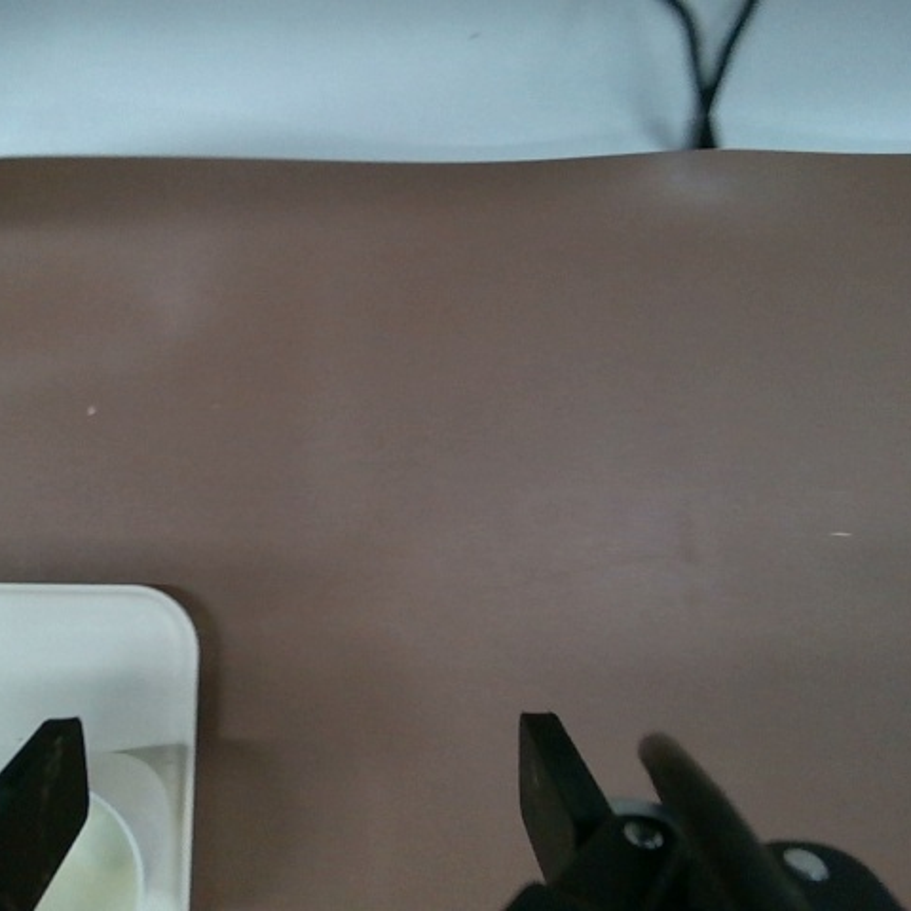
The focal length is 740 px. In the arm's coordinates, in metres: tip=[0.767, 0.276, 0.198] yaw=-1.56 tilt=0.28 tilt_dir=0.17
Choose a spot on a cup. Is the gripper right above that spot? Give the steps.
Cup: at (111, 855)
Spot straight below the gripper: (344, 645)
Gap right in the picture ≈ -0.102 m
Gap up in the picture ≈ -0.085 m
Picture right, in the arm's axes = (cos(yaw), sin(yaw)) = (cos(-1.56), sin(-1.56)) = (0.011, -1.000)
Picture up, in the arm's axes = (-sin(yaw), cos(yaw)) = (1.000, 0.011)
Move = gap right × picture right + gap up × picture up = -0.102 × (0.011, -1.000) + (-0.085) × (1.000, 0.011) = (-0.086, 0.101) m
Goal = tip + move = (0.767, 0.276) + (-0.086, 0.101) = (0.681, 0.377) m
Length of the move = √((-0.086)² + 0.101²) = 0.133 m
Lined up (within 0.02 m)? 0.133 ≥ 0.02, so no
